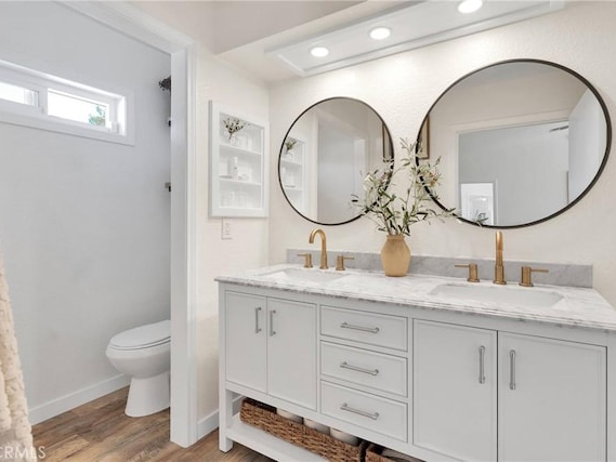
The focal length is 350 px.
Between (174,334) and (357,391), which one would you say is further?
(174,334)

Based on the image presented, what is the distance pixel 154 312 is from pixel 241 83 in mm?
1854

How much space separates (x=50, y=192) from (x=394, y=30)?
7.26 ft

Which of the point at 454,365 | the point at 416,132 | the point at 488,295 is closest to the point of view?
the point at 454,365

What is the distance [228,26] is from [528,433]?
92.1 inches

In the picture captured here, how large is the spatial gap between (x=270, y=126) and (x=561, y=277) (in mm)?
1905

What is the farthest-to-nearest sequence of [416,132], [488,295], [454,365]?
[416,132]
[488,295]
[454,365]

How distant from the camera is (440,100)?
183cm

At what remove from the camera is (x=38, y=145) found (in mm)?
2164

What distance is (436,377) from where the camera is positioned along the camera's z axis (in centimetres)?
128

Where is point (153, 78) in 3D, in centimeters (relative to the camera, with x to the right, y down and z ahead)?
(-120, -119, 278)

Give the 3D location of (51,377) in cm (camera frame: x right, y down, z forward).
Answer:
(-159, 91, 223)

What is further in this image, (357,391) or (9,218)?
(9,218)

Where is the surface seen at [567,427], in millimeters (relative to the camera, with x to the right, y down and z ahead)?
(803, 609, 1075)

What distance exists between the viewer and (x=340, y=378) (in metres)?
1.50

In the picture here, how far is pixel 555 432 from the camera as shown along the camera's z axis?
3.58 feet

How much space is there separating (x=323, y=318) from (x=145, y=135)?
82.9 inches

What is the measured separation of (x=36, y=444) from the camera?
76.6 inches

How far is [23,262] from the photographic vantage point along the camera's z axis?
6.94 ft

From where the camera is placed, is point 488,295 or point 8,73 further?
point 8,73

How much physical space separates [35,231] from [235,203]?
1194 mm

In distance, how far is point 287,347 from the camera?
164 cm

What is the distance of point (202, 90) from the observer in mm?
1994
